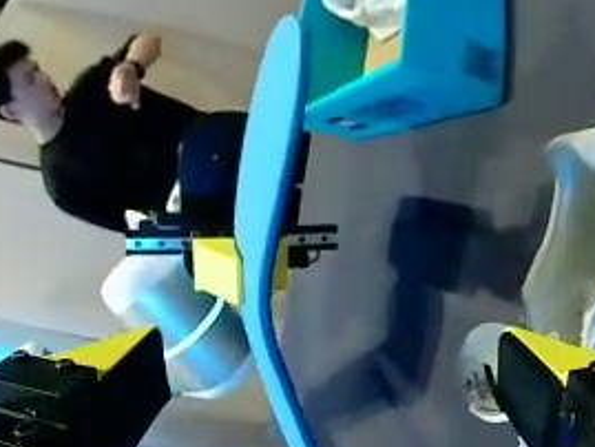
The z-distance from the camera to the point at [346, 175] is 83 centimeters.
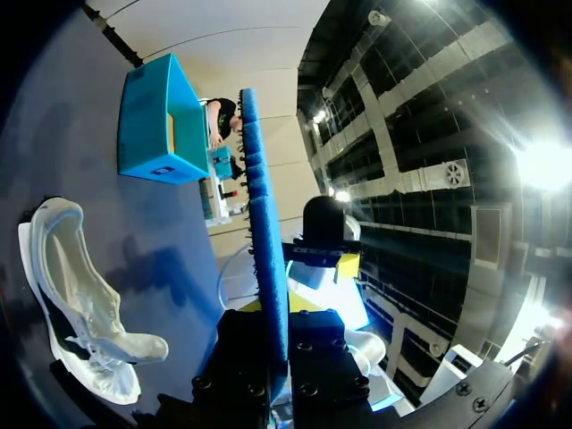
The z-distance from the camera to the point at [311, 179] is 251 centimeters.
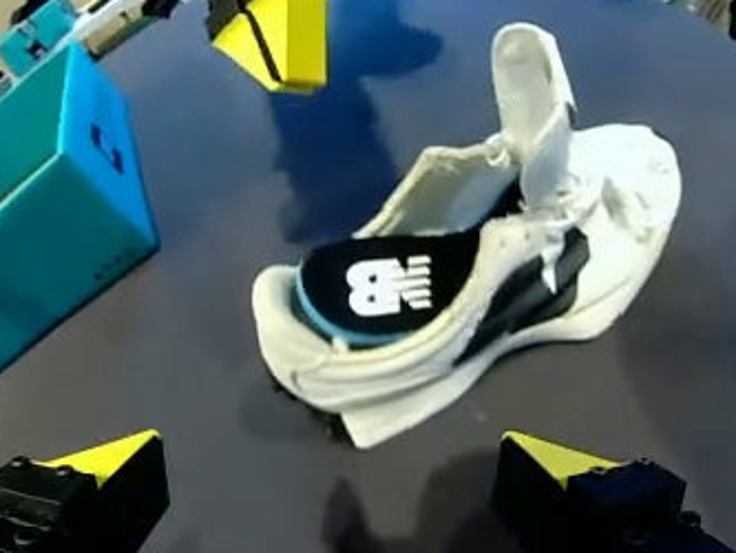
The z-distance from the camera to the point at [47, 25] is 123 centimeters.
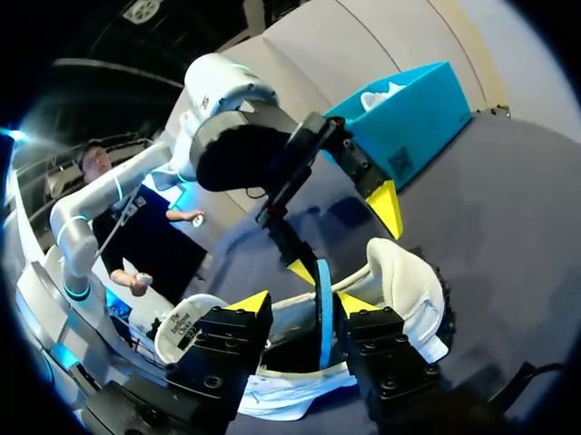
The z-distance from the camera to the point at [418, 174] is 28 centimeters.
